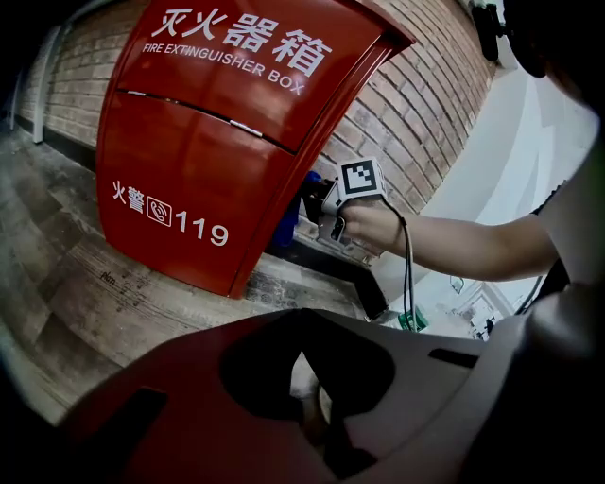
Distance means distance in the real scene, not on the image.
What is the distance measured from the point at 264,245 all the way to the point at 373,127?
414 millimetres

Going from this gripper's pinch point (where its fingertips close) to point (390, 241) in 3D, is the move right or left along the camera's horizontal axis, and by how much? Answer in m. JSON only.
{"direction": "right", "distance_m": 0.134}

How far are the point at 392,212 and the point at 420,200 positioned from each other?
393 mm

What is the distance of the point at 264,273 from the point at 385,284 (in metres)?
0.457

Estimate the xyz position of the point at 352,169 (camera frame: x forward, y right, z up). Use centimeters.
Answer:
(21.3, 8.2, 11.5)

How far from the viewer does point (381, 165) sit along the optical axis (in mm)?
367

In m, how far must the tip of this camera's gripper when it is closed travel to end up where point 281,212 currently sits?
0.121

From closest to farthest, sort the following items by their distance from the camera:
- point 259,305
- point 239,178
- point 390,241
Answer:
point 239,178
point 390,241
point 259,305

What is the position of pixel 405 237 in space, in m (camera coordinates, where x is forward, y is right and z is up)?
(0.191, 0.158, 0.004)

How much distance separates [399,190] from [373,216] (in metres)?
0.316

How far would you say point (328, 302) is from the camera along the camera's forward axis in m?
0.458

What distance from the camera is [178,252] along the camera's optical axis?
0.657 feet

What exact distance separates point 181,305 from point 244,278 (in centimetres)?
14.8

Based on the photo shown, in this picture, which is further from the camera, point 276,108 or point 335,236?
point 335,236

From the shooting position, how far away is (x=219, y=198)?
16.2cm

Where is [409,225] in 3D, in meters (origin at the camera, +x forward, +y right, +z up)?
(0.188, 0.166, 0.023)

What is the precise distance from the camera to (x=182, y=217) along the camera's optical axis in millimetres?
168

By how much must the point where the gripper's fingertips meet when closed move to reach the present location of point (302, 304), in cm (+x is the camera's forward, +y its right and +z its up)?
(28.9, -0.4, -13.7)

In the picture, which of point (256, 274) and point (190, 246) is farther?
point (256, 274)

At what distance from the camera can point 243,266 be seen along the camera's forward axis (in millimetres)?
229

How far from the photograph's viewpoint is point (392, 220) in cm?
20.1

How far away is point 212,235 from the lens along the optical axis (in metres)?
0.191

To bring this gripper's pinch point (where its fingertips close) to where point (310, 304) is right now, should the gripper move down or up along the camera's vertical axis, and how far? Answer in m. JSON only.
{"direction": "down", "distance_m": 0.145}

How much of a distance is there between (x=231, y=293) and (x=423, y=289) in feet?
2.073

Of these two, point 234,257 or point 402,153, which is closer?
point 234,257

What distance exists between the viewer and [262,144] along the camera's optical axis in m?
0.135

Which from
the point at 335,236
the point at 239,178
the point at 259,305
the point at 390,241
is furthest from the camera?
the point at 259,305
